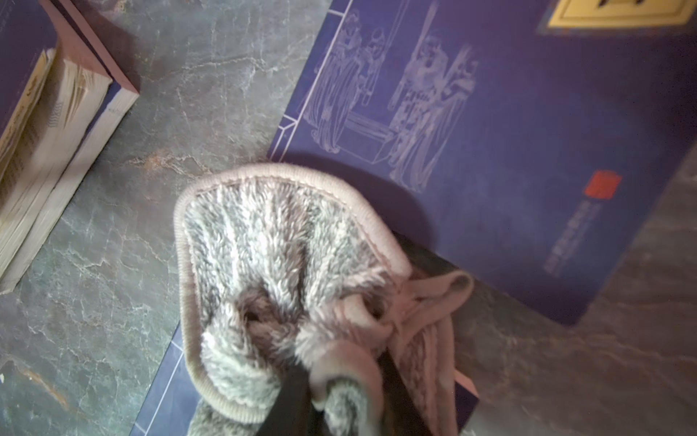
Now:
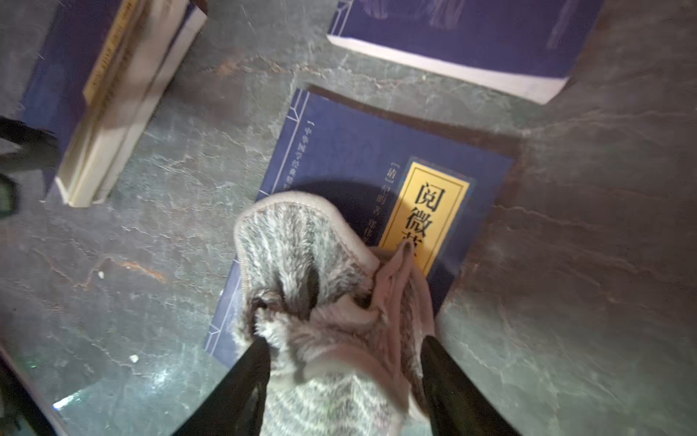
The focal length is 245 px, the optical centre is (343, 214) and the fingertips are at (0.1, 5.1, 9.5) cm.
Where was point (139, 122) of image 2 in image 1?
[54, 207]
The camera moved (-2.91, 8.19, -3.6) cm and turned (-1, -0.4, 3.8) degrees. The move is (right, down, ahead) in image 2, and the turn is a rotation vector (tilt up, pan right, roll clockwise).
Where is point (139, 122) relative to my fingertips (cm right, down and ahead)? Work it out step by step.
Match in image 1: (54, 207)
Lens distortion: small
With the camera's turn undone = (54, 207) rotated by (1, 0.4, -3.8) degrees = (58, 222)
Shift in y = 222 - 122 = 100 px
Pixels from centre = 222 - 214 = 8 px
Depth = (focal length * move down - pixels from centre * move ahead) / shift = (245 * 8.19 - 8 * (-3.6)) / 100 = (2006.55 - (-28.8)) / 100 = 2035.35 / 100 = 20.4 cm
Right of the camera ≈ -17.1 cm
Down from the camera ≈ -7.1 cm
From the fingertips = (right, down, depth) - fingertips = (-17.1, -7.1, 20.4) - (0.1, 5.1, 9.5) = (-17.2, -12.2, 10.9) cm
If I closed now, would that point be between the fingertips? no
